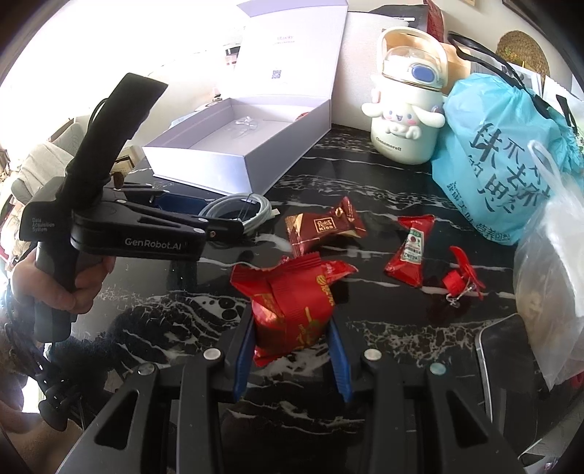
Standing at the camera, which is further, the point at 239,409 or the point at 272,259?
the point at 272,259

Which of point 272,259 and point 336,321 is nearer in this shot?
point 336,321

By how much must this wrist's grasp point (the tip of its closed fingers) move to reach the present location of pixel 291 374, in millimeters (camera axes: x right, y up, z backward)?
(0, -46, -7)

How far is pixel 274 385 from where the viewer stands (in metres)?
0.132

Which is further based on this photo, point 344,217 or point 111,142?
point 344,217

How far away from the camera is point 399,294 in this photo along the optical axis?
0.163 meters

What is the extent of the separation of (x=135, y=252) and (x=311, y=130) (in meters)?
0.278

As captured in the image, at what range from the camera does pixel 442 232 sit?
195 millimetres

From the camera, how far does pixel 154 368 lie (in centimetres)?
6.2

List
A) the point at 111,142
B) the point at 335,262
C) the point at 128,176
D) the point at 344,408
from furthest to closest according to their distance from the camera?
1. the point at 128,176
2. the point at 335,262
3. the point at 344,408
4. the point at 111,142

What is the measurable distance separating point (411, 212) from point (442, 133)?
0.133 meters

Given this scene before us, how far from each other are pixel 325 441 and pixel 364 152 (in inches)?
13.33

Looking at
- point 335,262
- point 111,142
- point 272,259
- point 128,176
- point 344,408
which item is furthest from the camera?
point 128,176

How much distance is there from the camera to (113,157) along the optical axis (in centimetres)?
8.7

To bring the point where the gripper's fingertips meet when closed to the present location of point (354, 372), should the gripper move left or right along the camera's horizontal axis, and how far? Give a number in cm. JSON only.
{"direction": "right", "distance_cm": 2.1}

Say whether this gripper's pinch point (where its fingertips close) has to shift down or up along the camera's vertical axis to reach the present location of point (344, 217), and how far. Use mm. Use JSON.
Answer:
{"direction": "up", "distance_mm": 68}

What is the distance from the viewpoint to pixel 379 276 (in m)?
0.174

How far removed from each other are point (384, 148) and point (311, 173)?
10.9cm

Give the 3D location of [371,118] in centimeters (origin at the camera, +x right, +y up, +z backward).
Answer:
(13.5, 22.3, -30.8)

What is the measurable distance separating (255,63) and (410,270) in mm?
451

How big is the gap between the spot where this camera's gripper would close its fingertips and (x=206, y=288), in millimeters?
91

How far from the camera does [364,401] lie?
6.1 centimetres

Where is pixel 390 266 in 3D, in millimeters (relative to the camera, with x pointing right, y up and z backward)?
(83, -12, -173)

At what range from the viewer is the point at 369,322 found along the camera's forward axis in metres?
0.153

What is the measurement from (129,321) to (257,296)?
0.161 m

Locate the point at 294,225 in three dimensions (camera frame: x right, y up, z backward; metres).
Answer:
(0.003, 0.024, -0.200)

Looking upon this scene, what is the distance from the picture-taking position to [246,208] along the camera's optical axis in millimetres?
236
